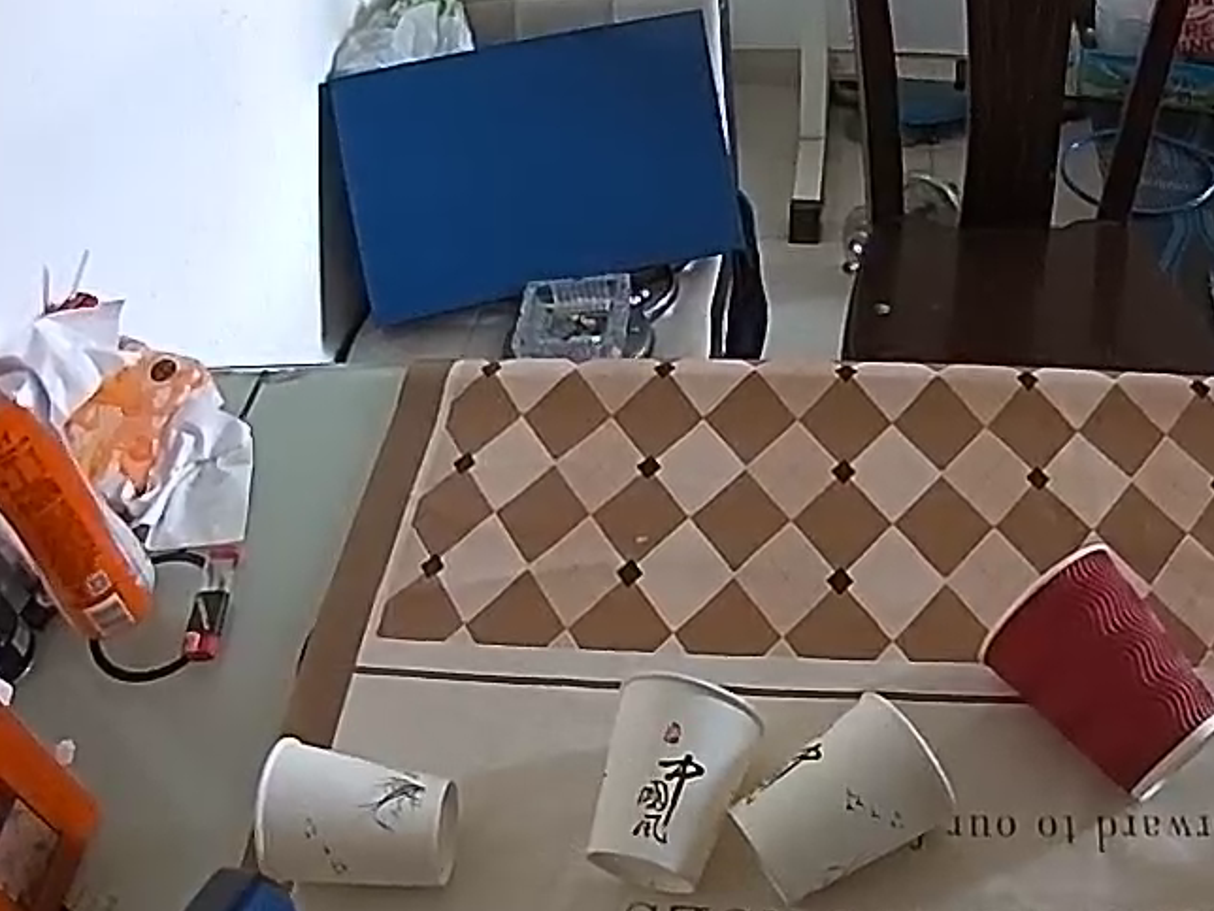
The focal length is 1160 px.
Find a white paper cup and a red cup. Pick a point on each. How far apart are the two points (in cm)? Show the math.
White paper cup: at (868, 789), depth ≈ 52.8 cm
Red cup: at (1088, 644), depth ≈ 56.2 cm
Difference in the image plane ≈ 13.0 cm
Depth difference = 56.2 − 52.8 = 3.4 cm
Distance = √(difference in the image plane² + depth difference²) = √(13.0² + 3.4²) = 13.4 cm
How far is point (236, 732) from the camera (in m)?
0.62
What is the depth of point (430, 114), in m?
1.23
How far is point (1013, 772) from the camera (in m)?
0.60
